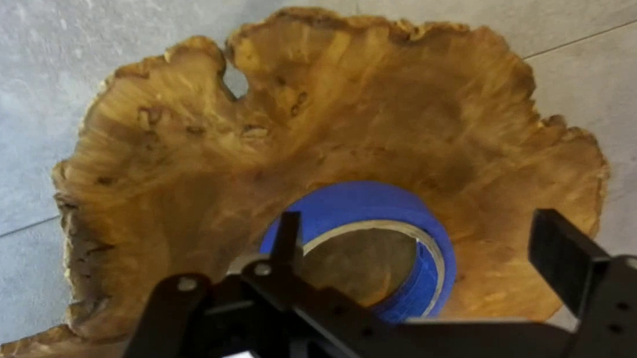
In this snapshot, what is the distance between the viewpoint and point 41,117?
0.566ft

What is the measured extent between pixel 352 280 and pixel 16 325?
0.17m

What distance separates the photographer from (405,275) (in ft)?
0.76

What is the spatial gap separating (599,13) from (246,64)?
189 mm

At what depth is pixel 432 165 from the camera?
0.640 feet

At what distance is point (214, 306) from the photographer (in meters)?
0.11

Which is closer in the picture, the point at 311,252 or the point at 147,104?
the point at 147,104

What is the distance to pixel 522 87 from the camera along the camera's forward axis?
0.15 meters

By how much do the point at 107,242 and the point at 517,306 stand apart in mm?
202

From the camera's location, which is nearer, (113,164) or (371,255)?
(113,164)

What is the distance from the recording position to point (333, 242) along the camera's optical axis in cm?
21.9

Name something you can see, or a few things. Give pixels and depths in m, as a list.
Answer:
- brown wooden dish (396,113): 0.170 m

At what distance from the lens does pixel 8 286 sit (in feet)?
0.66

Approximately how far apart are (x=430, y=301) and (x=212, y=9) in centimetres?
16.6

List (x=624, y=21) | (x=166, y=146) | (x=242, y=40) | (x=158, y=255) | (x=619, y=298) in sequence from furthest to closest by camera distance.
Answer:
(x=624, y=21), (x=158, y=255), (x=166, y=146), (x=242, y=40), (x=619, y=298)

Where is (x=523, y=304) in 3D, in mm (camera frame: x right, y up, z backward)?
(111, -68, -224)

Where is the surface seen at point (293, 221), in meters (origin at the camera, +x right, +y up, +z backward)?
(-0.009, -0.015, -0.146)

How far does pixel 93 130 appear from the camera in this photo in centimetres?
13.1
